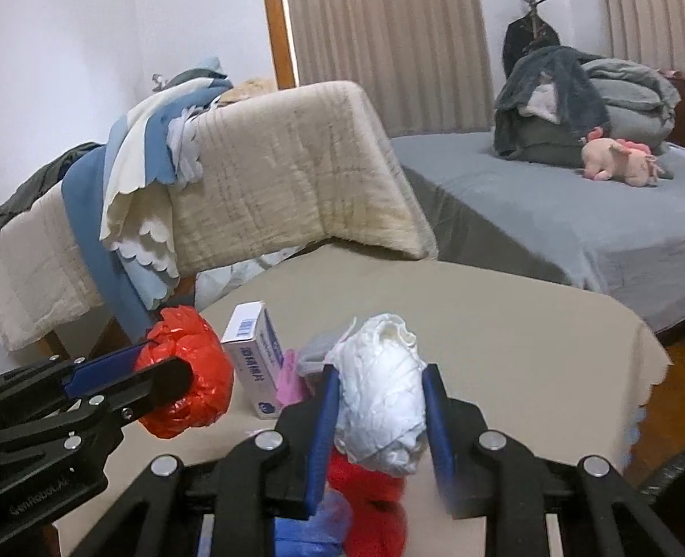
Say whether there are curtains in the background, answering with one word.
Yes

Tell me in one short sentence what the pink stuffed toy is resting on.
The pink stuffed toy is on the bed.

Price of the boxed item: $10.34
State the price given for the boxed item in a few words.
It is $10.34

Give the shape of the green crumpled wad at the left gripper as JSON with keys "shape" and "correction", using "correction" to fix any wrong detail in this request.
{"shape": "roughly round", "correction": "The crumpled wad at the left gripper is red, not green."}

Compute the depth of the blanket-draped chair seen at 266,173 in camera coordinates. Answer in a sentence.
The distance from the camera to the blanket-draped chair seen at 266,173 is 55.0 cm.

